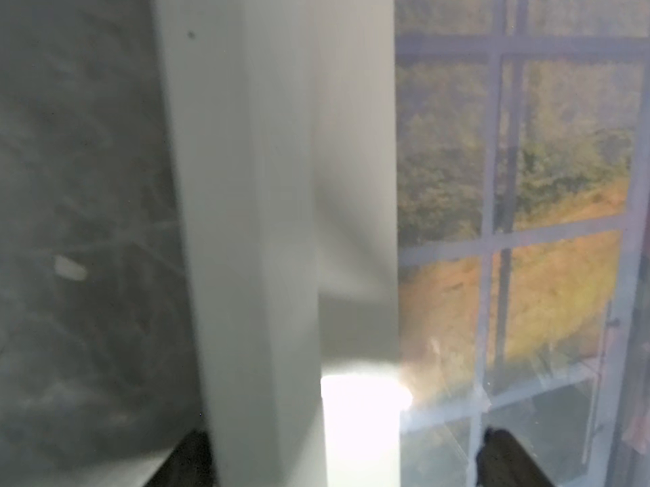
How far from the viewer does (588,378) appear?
0.15m

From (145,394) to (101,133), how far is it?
0.168 feet

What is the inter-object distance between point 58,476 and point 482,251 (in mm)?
106

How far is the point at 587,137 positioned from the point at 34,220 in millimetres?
131

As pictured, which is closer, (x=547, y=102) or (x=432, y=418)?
(x=547, y=102)

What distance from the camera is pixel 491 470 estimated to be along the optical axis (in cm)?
9.0

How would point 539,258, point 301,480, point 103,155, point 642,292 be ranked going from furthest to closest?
point 642,292, point 539,258, point 301,480, point 103,155

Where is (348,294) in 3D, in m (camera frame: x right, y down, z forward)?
(0.005, 0.010, 0.103)

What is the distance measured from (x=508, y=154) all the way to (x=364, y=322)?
0.05m

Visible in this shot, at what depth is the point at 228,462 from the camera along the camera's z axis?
96mm

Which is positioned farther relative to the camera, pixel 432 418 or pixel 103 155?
pixel 432 418

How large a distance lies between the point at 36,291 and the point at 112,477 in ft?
0.14

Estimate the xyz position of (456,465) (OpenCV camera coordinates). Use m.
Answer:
(0.040, 0.062, 0.141)

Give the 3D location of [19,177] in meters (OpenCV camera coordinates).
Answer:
(-0.052, -0.011, 0.081)

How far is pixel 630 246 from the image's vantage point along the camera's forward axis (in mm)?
139

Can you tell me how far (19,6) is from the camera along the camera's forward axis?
7.3cm

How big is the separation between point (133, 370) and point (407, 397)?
69mm

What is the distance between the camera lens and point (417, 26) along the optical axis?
0.09 m

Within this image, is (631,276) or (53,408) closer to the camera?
(53,408)

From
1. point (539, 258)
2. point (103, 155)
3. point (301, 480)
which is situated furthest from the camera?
point (539, 258)

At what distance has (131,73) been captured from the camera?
0.267ft

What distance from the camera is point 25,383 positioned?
92 mm

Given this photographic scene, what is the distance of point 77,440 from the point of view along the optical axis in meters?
0.10
